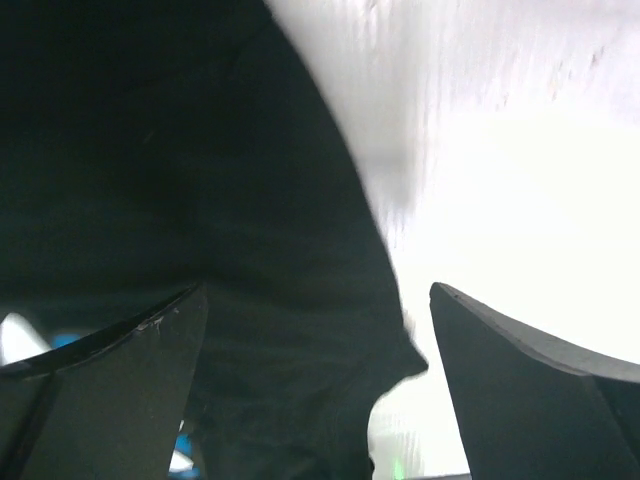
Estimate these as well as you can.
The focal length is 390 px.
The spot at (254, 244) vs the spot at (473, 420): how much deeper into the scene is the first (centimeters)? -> 6.4
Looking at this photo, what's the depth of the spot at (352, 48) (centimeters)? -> 13.1
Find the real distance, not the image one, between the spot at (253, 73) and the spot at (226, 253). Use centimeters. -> 7.8
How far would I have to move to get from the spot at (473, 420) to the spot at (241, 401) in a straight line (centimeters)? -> 17.3
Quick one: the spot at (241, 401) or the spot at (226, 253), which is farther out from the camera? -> spot at (241, 401)
